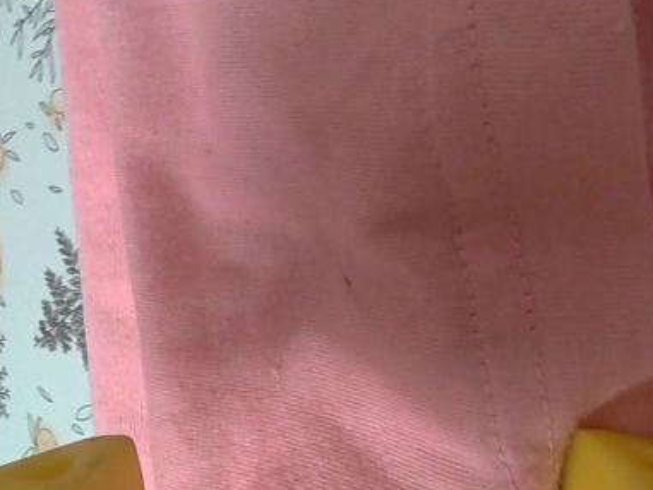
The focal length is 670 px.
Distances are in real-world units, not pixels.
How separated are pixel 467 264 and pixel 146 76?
7.0cm

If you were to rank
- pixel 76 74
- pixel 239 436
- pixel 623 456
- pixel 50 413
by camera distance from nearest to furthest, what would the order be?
pixel 623 456 < pixel 239 436 < pixel 76 74 < pixel 50 413

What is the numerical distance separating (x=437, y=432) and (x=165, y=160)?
67 millimetres

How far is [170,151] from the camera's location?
0.120 meters

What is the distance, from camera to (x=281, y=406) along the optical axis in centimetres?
10.9

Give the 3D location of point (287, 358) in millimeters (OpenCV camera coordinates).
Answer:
(-6, 18, 108)

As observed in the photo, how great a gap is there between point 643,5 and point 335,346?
0.209ft

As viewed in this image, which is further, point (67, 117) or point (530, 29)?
point (67, 117)

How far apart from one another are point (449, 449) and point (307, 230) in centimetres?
3.9

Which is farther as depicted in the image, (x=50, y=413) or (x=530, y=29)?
(x=50, y=413)

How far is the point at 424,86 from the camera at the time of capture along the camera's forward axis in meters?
0.091

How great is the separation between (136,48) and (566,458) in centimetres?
10.1

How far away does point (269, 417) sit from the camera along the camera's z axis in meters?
0.110

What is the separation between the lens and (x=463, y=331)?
0.091m

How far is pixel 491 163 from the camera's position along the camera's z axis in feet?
0.291

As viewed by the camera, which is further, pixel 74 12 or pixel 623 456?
pixel 74 12

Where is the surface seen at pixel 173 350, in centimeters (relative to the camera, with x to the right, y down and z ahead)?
(-2.6, 1.8, 11.8)

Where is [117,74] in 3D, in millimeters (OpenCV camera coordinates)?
(-40, -33, 127)

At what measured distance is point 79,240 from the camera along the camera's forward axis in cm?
16.4

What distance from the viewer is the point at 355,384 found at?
0.101m

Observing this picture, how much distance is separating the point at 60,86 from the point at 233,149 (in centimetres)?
7.7

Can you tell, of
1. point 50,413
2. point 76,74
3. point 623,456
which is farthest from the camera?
point 50,413

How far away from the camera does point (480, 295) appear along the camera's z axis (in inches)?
3.56
